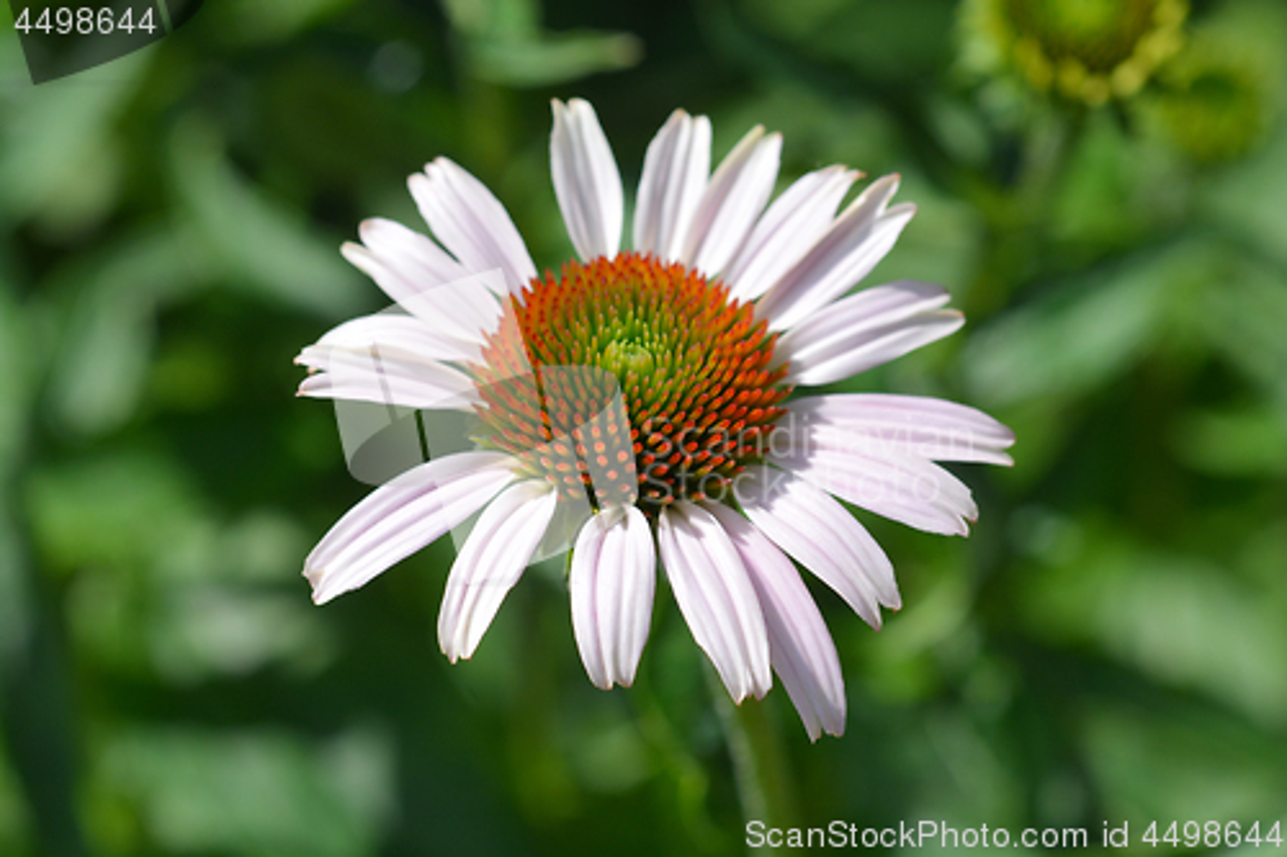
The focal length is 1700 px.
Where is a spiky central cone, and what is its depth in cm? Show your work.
Position in the image: (629, 384)
Edges: (472, 369), (786, 395)
Size in pixels = √((786 - 472)² + (395 - 369)²) = 315 px
Real size ≈ 3.5 cm
Depth = focal length · real size / size in pixels = 1700 · 3.5 / 315 = 18.9 cm
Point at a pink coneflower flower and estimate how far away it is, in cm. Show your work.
Position in the image: (655, 405)
Edges: (325, 338), (1005, 461)
Size in pixels = √((1005 - 325)² + (461 - 338)²) = 691 px
Real size ≈ 7.7 cm
Depth = focal length · real size / size in pixels = 1700 · 7.7 / 691 = 18.9 cm
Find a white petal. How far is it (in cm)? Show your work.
Position in the image: (791, 626)
Edges: (724, 505), (840, 734)
Size in pixels = √((840 - 724)² + (734 - 505)²) = 257 px
Real size ≈ 2.6 cm
Depth = focal length · real size / size in pixels = 1700 · 2.6 / 257 = 17.2 cm
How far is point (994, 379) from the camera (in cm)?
24.2
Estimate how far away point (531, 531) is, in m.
0.177
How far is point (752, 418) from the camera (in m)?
0.190
